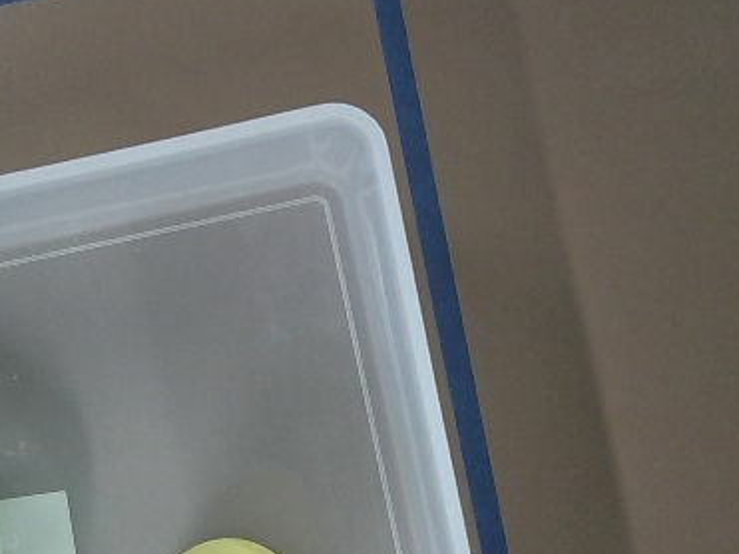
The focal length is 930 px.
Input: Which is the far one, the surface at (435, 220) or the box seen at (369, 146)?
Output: The surface at (435, 220).
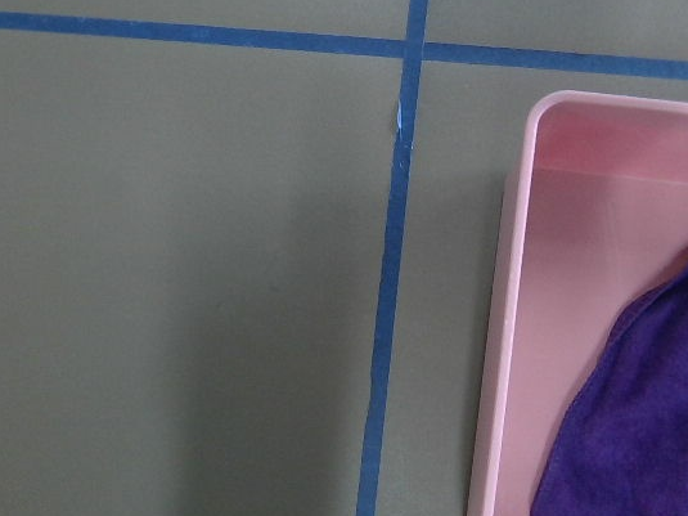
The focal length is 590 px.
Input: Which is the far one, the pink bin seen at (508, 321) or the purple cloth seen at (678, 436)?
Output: The purple cloth.
